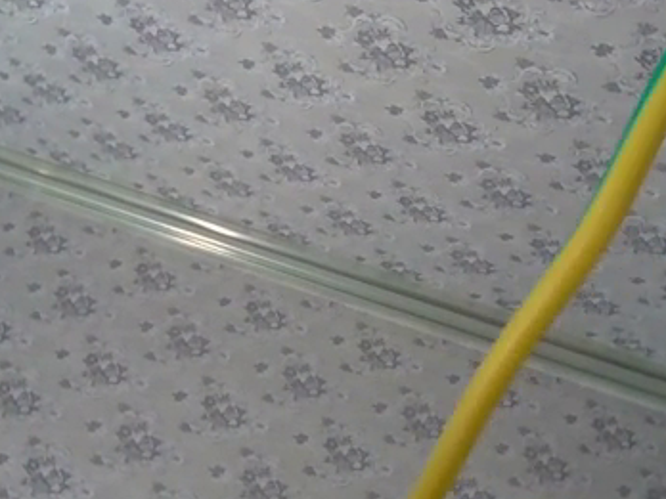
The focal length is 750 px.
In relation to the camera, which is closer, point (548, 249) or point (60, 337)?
point (548, 249)

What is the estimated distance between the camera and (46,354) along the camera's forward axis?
2.505 ft

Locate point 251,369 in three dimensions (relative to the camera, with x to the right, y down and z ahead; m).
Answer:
(-0.084, 0.124, 0.772)

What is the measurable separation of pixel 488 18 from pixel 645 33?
0.104 metres

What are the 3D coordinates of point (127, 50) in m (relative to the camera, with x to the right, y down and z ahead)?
(-0.181, -0.176, 0.666)

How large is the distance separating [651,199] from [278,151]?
1.095 feet

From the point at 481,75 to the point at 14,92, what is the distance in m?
0.485

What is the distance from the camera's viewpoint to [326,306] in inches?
32.20

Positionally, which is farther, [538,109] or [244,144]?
[244,144]

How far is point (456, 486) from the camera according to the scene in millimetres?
724

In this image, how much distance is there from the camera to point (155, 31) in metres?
0.637

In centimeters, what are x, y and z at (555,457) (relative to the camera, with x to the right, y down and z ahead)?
(22.7, 21.2, 74.9)

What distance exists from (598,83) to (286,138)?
282 millimetres

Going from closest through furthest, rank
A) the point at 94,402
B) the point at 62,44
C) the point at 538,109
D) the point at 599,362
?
the point at 538,109 < the point at 62,44 < the point at 94,402 < the point at 599,362

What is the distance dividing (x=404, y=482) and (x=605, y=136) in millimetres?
376

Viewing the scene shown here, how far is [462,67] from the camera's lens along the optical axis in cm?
56.0

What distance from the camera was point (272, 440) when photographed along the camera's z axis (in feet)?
2.407

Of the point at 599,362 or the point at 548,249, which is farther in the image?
the point at 599,362

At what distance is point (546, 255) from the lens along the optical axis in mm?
705

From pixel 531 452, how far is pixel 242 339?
1.048 feet

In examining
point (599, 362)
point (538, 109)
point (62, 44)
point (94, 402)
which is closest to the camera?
point (538, 109)

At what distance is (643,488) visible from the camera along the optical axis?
74.1 cm

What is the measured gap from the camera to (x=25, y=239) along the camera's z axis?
83.3 cm
